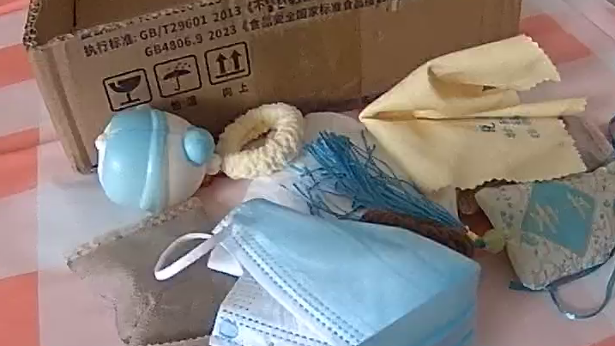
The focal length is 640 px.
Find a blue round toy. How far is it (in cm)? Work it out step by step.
Position in the image: (152, 155)
Opposite edges: (95, 142), (203, 178)
Size in pixels = √((203 − 95)² + (178 − 142)²) = 114 px
Physical size ≈ 4.9 cm
Distance = focal length × physical size / size in pixels = 640 × 4.9 / 114 = 27.5 cm
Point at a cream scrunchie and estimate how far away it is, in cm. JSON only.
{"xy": [275, 124], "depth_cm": 30.0}
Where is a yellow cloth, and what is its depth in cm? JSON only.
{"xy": [456, 124], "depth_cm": 29.1}
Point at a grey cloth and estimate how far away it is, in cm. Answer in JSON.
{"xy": [161, 318], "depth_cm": 22.0}
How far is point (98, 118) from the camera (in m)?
0.29
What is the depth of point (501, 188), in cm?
25.3
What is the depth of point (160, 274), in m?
0.23
